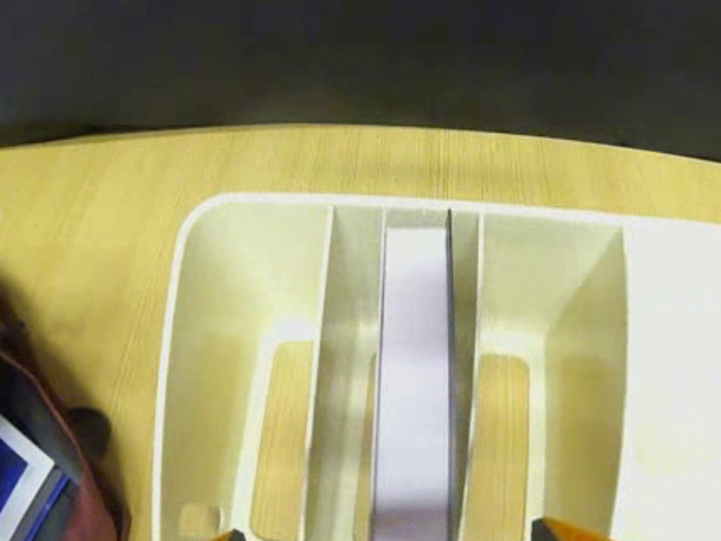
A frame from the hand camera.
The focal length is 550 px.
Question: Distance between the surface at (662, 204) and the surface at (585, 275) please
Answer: 25.6 centimetres

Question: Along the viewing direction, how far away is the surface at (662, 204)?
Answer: 50.3 centimetres

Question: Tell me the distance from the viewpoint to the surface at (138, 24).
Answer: 35.1 centimetres

